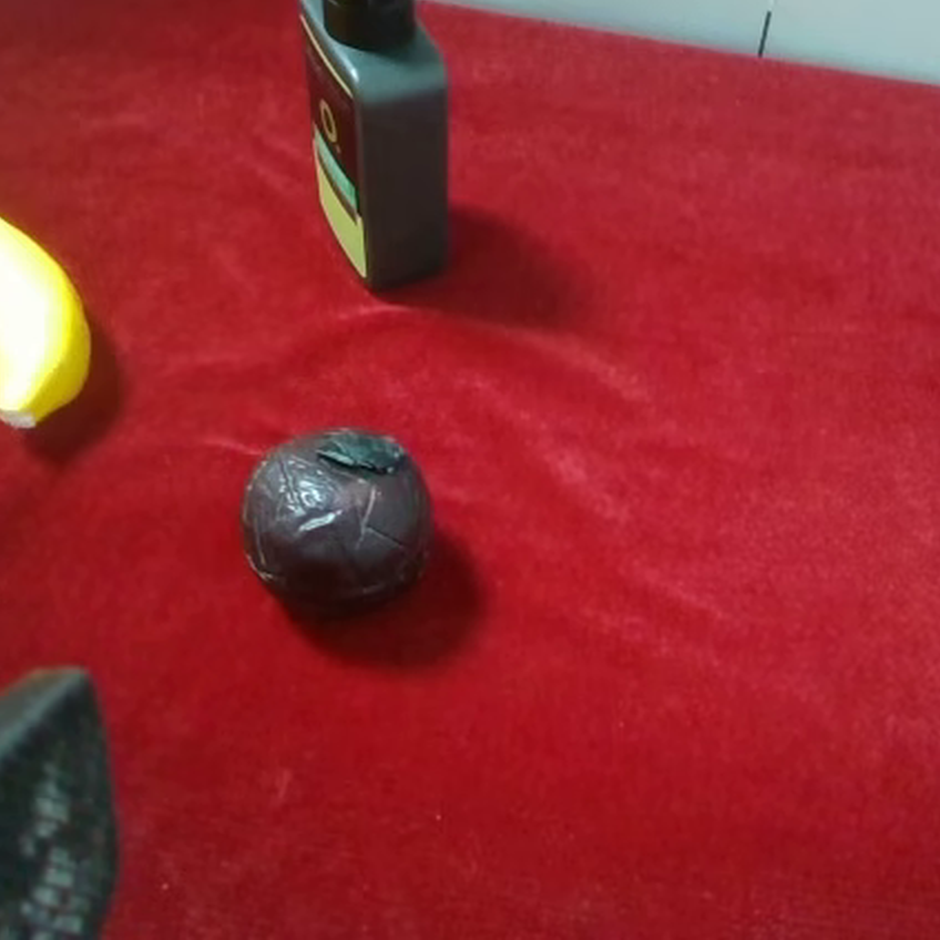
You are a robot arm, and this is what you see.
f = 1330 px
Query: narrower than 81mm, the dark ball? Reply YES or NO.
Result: YES
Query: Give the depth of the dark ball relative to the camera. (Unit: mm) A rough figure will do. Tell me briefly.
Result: That's 391mm.
